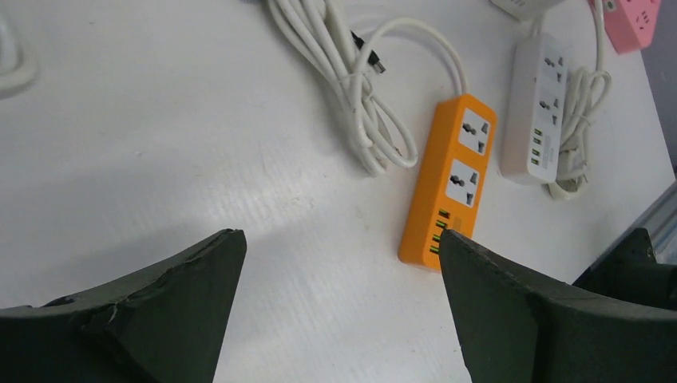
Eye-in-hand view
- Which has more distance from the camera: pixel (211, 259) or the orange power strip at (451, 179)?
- the orange power strip at (451, 179)
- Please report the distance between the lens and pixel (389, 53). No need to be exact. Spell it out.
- thirty-two centimetres
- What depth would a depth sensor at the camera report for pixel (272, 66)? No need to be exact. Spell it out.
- twenty-seven centimetres
